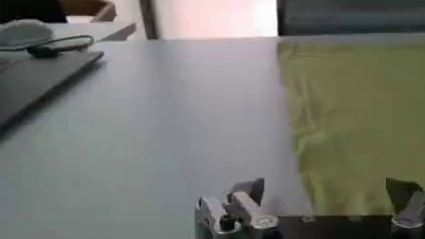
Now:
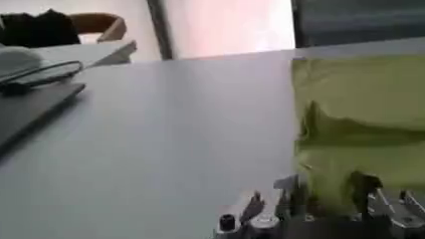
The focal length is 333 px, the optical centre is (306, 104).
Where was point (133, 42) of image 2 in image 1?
[133, 24]
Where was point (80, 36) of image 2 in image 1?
[68, 17]
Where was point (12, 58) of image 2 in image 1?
[26, 30]
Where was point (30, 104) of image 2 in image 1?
[60, 65]
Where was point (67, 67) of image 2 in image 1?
[79, 40]
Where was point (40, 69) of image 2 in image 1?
[55, 40]
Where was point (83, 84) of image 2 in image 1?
[102, 52]
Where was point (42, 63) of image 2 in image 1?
[54, 36]
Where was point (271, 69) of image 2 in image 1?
[259, 51]
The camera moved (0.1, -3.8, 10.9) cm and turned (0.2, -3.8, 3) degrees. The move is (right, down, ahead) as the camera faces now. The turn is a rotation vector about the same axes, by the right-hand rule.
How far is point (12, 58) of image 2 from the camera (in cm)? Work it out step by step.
Match in image 1: (26, 30)
Lens distortion: small
With the camera's turn undone = (26, 30) rotated by (-0.2, 3.8, -3) degrees = (59, 48)
Shift in x = 59 - 12 = 47 px
Pixels from centre = 59 - 306 = -247 px
Depth = (focal length × move right - pixels from centre × move ahead) / shift = (333 × 0.1 - (-247) × 10.9) / 47 = (33.3 - (-2692.3)) / 47 = 2725.6 / 47 = 58.0 cm
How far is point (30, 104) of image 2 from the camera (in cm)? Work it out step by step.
Match in image 1: (60, 65)
Lens distortion: small
With the camera's turn undone = (60, 65) rotated by (-0.2, 3.8, -3) degrees = (91, 80)
Shift in x = 91 - 30 = 61 px
Pixels from centre = 91 - 306 = -215 px
Depth = (focal length × move right - pixels from centre × move ahead) / shift = (333 × 0.1 - (-215) × 10.9) / 61 = (33.3 - (-2343.5)) / 61 = 2376.8 / 61 = 39.0 cm
